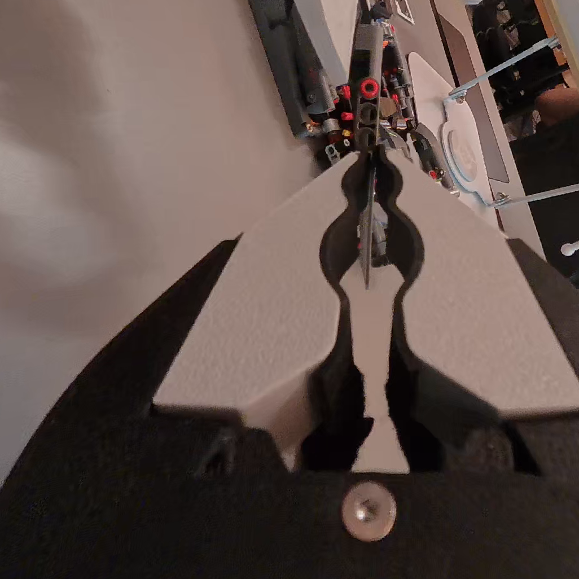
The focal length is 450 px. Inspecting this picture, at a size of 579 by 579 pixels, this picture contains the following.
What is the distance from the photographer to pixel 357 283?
0.302 metres

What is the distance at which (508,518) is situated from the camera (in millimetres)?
51

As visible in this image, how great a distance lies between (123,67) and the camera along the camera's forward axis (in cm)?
21.1

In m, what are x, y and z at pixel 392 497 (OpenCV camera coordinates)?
(0.013, 0.023, 0.056)

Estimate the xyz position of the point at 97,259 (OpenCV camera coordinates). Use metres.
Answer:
(-0.070, -0.015, 0.193)

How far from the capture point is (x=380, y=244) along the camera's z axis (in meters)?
0.300

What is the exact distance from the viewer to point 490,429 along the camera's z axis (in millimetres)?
63

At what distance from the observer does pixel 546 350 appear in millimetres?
69

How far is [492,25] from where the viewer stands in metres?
1.712

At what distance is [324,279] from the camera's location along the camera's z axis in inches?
3.41

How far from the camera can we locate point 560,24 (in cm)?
32.4
